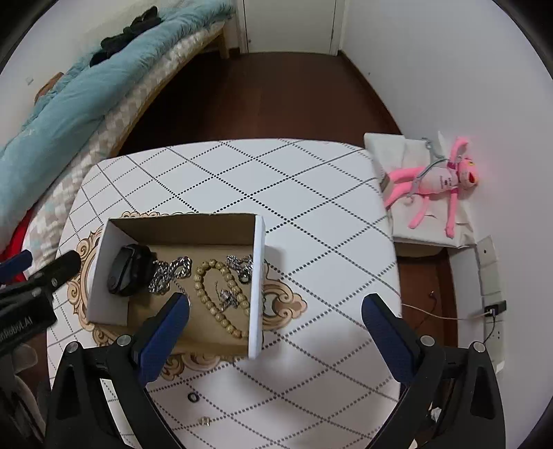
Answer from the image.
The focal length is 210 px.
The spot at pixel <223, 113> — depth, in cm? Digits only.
101.0

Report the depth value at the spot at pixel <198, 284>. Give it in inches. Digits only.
8.6

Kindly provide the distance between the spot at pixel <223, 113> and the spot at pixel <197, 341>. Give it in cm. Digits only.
114.1

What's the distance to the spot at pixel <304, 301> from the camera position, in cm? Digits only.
21.6

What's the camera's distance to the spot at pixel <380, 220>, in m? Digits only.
0.251

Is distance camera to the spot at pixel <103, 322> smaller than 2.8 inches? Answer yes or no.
No.

